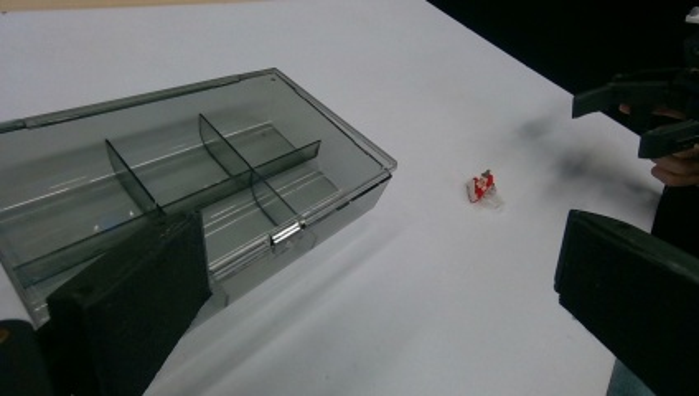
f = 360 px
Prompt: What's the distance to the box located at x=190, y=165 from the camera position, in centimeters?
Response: 24.6 cm

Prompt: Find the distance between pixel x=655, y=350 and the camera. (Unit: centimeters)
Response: 6.4 cm

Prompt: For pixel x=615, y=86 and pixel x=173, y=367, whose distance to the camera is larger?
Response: pixel x=615, y=86

